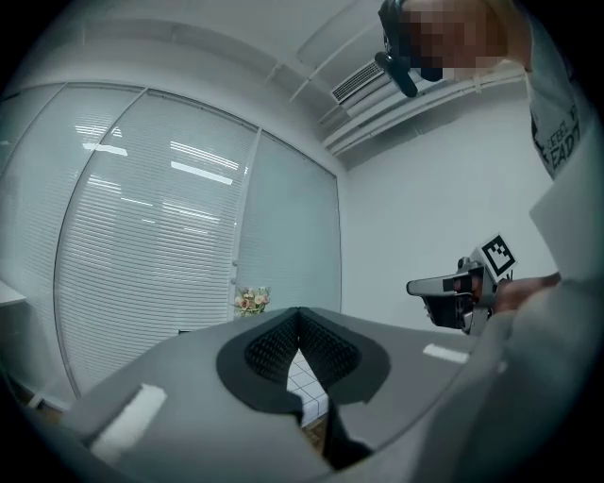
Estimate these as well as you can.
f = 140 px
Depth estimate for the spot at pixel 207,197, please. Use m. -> 0.769 metres
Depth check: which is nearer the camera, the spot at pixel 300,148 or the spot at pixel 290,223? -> the spot at pixel 290,223
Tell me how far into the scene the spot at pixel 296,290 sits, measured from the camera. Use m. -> 1.076 metres
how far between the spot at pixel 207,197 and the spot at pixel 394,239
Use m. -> 1.644 metres
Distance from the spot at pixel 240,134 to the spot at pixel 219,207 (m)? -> 0.690 metres
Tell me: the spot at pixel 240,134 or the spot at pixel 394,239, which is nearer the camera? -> the spot at pixel 240,134
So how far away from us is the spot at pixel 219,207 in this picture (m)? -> 0.814 metres
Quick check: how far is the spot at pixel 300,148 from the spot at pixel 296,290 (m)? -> 1.417 metres
